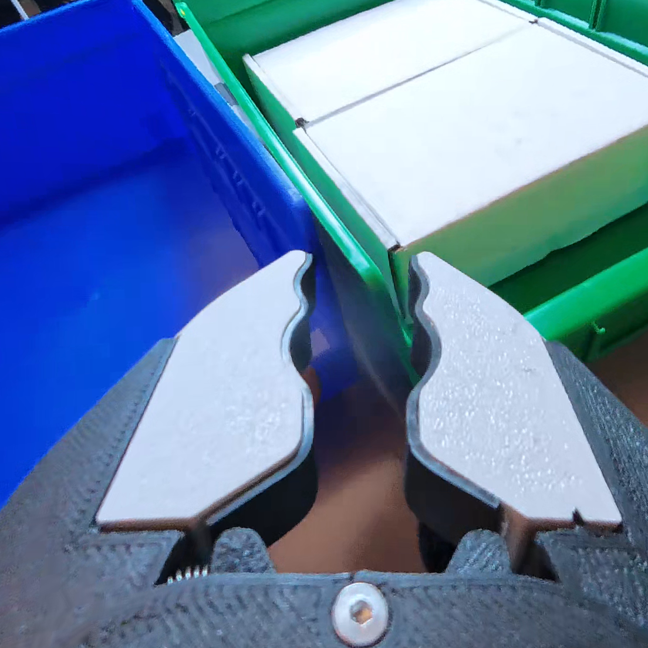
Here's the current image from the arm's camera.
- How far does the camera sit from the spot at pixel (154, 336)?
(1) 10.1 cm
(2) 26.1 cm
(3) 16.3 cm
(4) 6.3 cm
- (2)
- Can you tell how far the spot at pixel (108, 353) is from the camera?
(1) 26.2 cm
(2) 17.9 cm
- (1)
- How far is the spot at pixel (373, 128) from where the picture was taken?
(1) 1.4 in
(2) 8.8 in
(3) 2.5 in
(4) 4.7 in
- (2)
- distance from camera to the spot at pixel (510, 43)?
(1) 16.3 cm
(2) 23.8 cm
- (2)
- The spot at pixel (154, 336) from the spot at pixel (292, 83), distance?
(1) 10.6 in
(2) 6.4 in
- (2)
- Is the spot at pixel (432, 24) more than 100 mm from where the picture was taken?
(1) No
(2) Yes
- (2)
